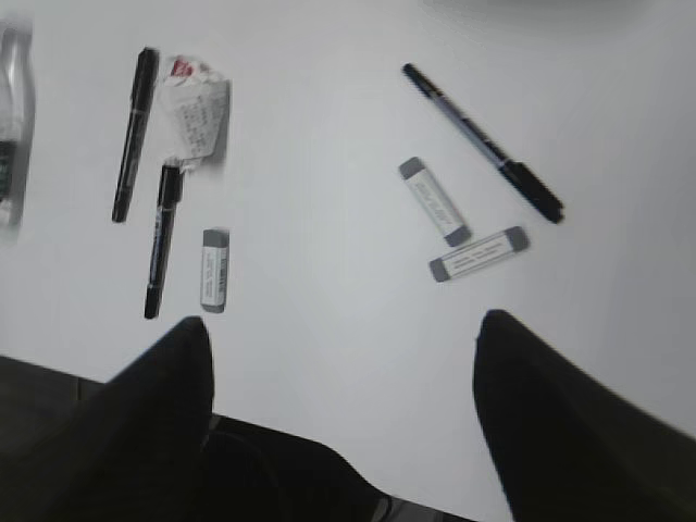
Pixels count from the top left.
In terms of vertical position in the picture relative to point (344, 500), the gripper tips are further up.
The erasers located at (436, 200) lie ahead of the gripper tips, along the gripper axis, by 23 centimeters.
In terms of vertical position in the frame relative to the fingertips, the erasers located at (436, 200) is further up.
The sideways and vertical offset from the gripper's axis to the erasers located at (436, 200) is 6 centimeters to the right and 5 centimeters down.
